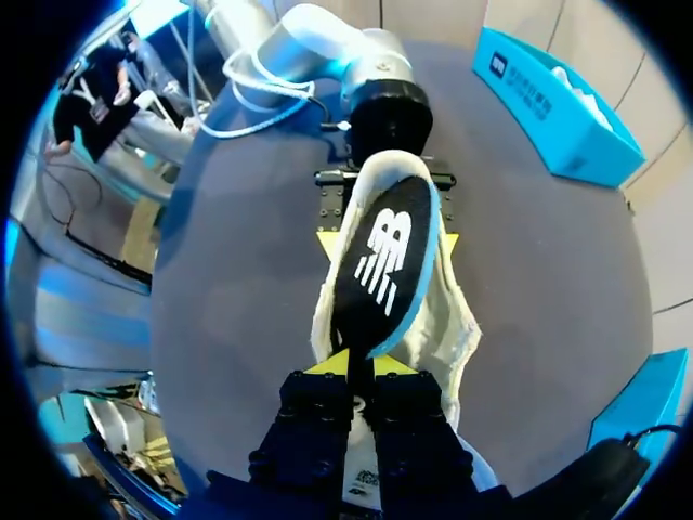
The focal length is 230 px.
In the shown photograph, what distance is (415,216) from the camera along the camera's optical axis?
0.324 feet

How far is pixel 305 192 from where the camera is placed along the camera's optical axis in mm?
256

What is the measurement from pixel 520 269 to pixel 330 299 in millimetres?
221

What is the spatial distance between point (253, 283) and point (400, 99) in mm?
222

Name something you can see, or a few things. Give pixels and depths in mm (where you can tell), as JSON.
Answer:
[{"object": "shoe", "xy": [455, 326]}, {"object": "insole", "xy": [384, 261], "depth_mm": 104}]

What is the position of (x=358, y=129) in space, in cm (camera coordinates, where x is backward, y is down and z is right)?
(-16.3, -11.2, -0.3)

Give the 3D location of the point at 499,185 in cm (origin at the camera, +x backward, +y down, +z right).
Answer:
(-25.1, -10.8, 18.4)

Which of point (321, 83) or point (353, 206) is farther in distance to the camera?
point (321, 83)

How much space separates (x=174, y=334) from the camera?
21.0cm

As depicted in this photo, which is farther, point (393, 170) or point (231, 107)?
point (231, 107)

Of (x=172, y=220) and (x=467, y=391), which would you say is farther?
(x=172, y=220)

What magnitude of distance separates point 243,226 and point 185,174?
206mm

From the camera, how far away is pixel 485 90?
327mm

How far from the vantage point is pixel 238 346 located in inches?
8.13

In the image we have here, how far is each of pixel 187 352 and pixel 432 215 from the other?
11.67 inches

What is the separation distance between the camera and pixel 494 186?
25.0 centimetres

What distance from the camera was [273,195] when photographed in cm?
25.8

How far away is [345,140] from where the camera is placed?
0.28 m
